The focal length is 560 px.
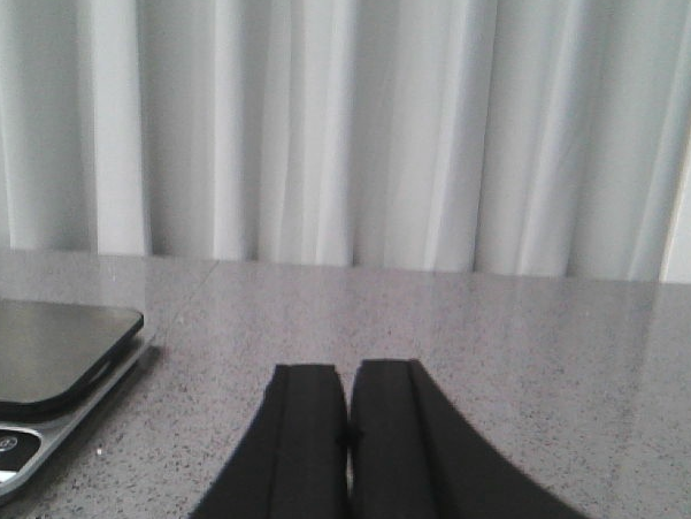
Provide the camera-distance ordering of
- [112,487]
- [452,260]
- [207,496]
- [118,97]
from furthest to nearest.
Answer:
1. [452,260]
2. [118,97]
3. [112,487]
4. [207,496]

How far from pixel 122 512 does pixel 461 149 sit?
551 millimetres

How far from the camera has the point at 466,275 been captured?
726 mm

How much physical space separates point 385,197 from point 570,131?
9.31 inches

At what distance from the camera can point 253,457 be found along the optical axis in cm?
8.0

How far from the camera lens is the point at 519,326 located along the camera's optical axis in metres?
0.566

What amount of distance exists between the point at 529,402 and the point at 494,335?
12.2cm

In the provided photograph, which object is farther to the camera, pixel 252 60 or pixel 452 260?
pixel 452 260

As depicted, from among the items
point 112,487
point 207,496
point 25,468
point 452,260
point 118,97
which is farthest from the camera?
point 452,260

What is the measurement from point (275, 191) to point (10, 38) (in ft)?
1.142

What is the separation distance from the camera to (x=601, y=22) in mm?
666

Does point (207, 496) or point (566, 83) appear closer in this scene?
point (207, 496)

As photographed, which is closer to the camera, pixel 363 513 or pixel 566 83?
pixel 363 513

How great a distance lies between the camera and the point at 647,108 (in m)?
0.699

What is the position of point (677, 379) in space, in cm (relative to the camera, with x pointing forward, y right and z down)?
(47.2, 27.0, 9.7)

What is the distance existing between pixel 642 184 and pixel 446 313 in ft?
1.110

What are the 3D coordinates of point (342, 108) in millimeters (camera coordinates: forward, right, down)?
(680, -4, -182)

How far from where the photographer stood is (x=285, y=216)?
740 mm

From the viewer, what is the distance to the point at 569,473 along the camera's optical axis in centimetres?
34.3

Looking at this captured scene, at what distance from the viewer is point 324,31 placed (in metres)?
0.671

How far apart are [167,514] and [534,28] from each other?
0.638 m

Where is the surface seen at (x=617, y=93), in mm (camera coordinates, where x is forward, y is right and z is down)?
(696, 330, -201)

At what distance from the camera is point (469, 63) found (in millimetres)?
666
